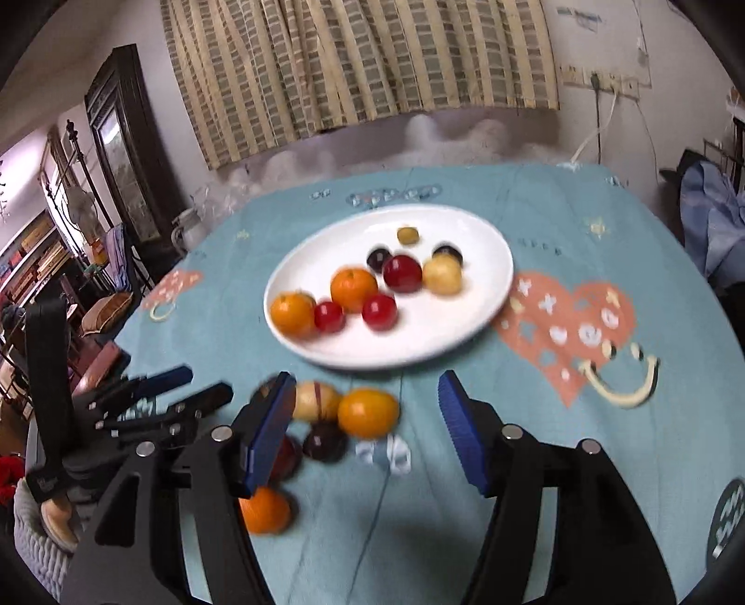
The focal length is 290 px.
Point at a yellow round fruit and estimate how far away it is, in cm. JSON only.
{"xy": [368, 412], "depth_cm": 17.3}
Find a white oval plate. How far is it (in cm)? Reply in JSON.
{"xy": [433, 324], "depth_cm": 24.6}
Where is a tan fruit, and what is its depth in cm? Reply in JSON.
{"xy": [316, 399], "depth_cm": 18.3}
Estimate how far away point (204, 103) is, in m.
0.893
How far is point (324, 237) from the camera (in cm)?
37.0
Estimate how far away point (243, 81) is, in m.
0.833
